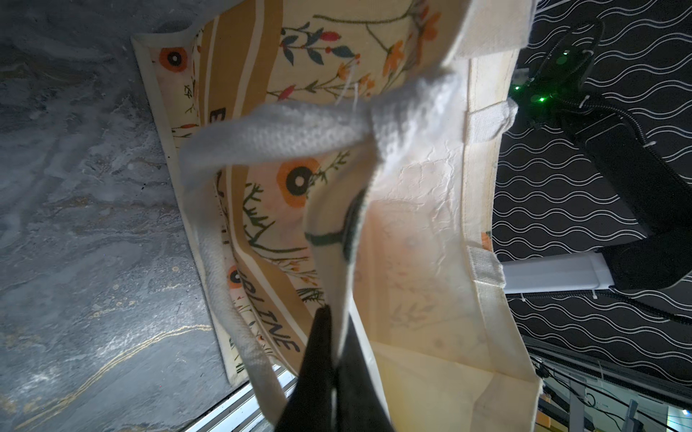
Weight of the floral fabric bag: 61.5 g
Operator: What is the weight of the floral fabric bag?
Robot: 61.5 g
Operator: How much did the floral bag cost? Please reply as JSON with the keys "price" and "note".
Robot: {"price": null, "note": "The photo doesn't show what the bag cost, so I can't tell."}
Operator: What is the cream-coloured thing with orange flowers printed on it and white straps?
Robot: A fabric tote bag
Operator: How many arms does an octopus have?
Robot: An octopus has eight arms.
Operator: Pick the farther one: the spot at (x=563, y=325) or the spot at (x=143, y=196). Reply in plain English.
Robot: The spot at (x=563, y=325), by depth.
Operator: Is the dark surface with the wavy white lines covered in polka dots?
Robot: No, it has wavy white lines rather than polka dots.
